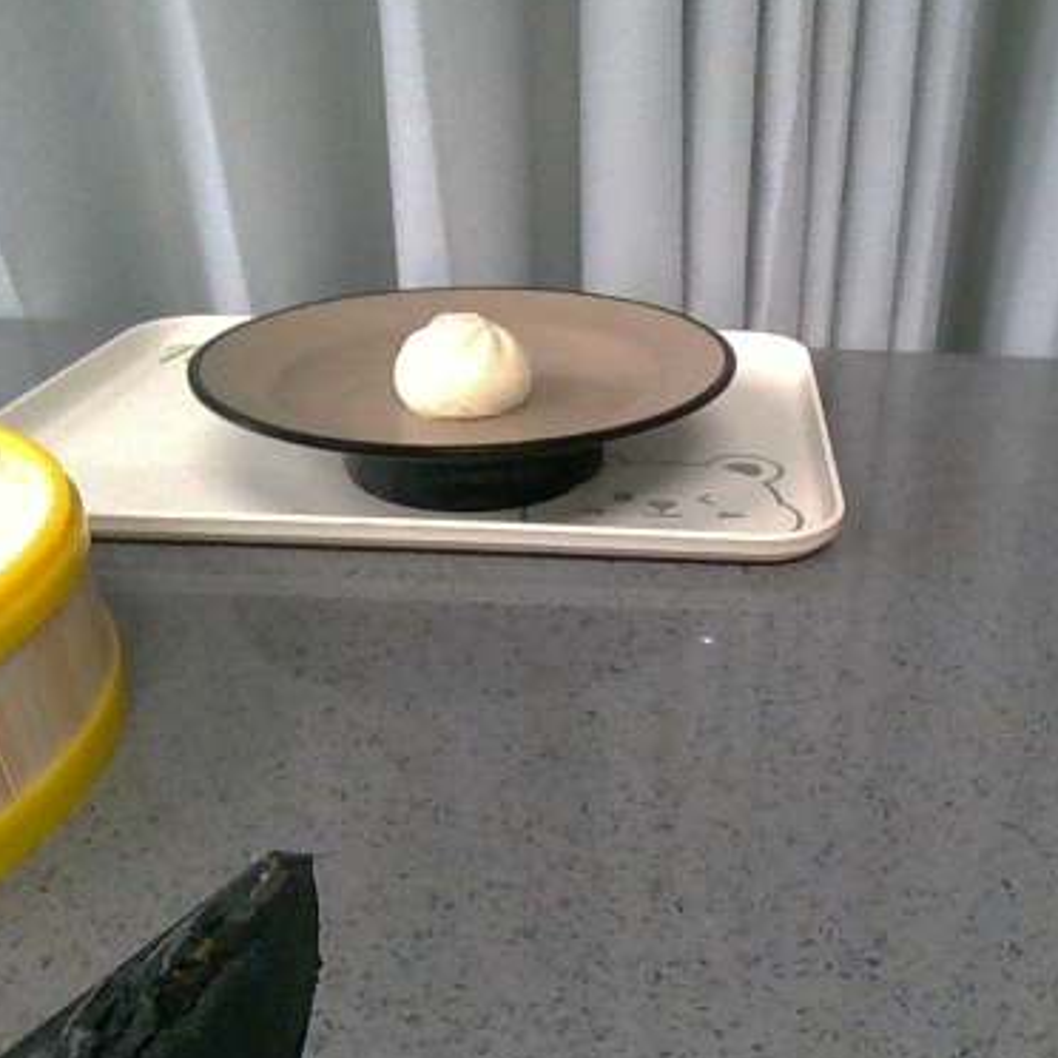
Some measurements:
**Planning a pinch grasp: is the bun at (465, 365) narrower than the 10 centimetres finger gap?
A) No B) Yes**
B

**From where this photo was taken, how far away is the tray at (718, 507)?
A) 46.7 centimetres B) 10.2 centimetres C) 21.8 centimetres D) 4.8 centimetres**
A

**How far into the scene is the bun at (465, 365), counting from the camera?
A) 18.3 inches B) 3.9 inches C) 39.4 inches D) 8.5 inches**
A

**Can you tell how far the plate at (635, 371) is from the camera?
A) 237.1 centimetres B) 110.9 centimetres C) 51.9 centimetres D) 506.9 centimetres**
C

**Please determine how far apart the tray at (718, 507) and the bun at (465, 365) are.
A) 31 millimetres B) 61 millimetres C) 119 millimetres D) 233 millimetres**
C

